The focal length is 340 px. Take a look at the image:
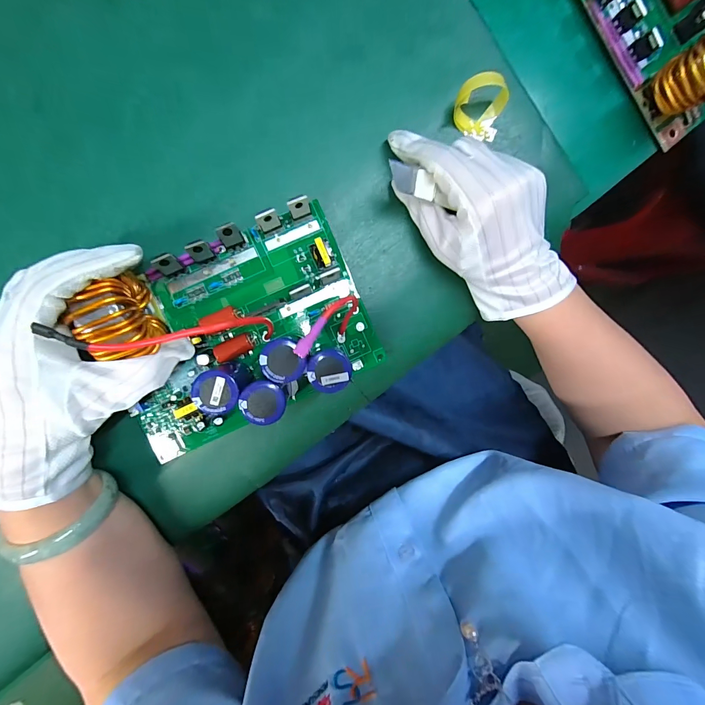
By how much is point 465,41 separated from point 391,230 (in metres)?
0.153

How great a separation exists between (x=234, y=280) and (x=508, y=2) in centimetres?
30.2

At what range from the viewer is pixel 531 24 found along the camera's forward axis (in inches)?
10.58

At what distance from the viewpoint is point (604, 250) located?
2.648ft

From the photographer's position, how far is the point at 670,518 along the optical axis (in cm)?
18.7

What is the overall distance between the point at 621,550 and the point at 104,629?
1.159ft

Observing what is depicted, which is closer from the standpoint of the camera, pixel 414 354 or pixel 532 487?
pixel 532 487

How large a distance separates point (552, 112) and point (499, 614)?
0.362 meters

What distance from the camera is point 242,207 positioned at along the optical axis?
0.864ft

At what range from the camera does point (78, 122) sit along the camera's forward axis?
0.820ft

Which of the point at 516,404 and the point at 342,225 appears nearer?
the point at 342,225

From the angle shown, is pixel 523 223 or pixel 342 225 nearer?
pixel 523 223

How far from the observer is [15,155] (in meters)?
0.247

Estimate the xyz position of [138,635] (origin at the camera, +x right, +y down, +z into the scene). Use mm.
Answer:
(-164, 216, 263)

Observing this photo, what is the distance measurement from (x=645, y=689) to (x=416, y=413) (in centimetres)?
23.5

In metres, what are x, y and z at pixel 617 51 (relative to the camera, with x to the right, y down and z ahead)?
(0.207, -0.235, 0.269)

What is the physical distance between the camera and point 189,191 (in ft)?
0.856

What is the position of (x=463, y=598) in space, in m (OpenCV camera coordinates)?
(0.071, 0.159, 0.222)

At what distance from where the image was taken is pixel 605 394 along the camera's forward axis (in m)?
0.288

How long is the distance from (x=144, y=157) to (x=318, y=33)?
0.520ft

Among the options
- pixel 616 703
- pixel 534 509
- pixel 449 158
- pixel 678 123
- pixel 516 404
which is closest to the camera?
pixel 616 703

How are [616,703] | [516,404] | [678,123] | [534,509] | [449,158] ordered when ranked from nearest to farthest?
1. [616,703]
2. [449,158]
3. [534,509]
4. [678,123]
5. [516,404]

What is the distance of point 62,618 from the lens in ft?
0.786
